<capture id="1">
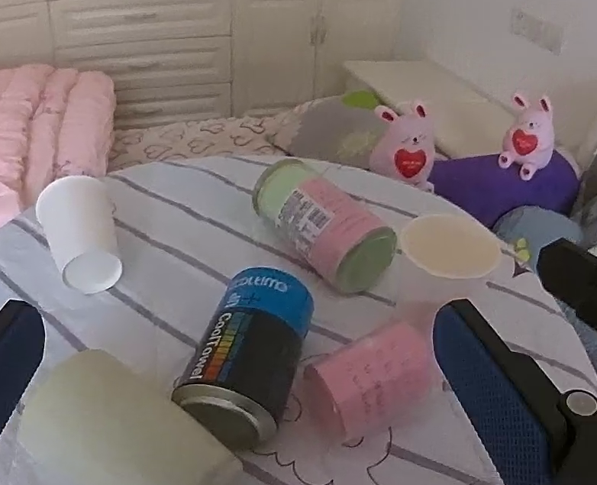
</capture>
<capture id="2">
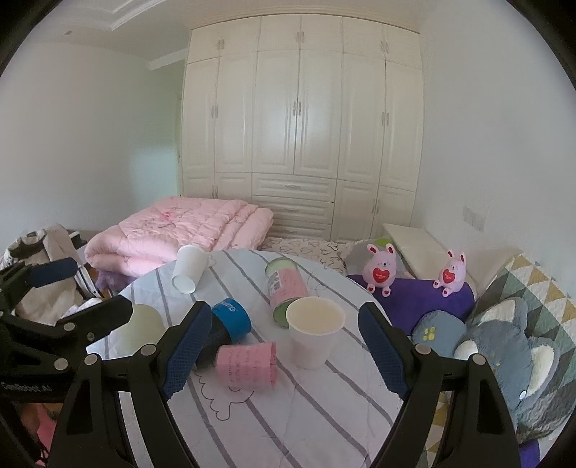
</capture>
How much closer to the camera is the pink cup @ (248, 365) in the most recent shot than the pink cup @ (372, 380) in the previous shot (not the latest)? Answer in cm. 3.9 centimeters
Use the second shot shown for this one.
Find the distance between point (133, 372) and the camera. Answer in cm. 5.6 centimeters
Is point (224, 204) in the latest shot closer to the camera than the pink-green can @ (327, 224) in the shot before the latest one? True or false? false
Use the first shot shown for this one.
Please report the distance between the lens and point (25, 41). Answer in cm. 160.4 centimeters
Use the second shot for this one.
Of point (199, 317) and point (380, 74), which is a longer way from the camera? point (380, 74)
